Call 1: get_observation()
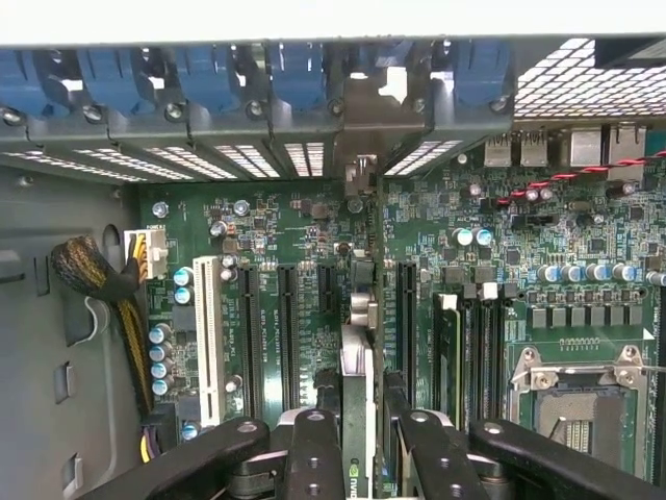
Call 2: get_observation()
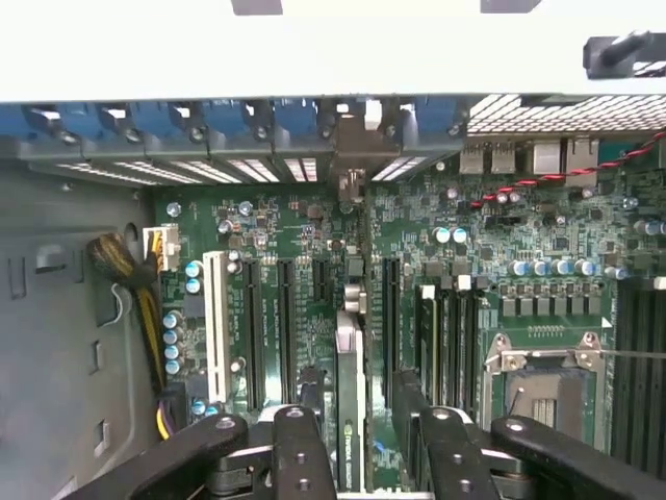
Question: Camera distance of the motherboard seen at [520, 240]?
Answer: Depth: 9.6 inches.

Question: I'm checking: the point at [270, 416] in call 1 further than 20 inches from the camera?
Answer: No.

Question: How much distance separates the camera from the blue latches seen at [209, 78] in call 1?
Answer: The camera is 3.5 inches from the blue latches seen at [209, 78] in call 1.

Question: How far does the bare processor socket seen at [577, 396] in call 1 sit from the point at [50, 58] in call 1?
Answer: Just about 10.4 inches.

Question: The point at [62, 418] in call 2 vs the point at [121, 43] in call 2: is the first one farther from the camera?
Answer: Yes.

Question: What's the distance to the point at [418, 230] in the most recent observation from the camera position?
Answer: Its depth is about 9.5 inches.

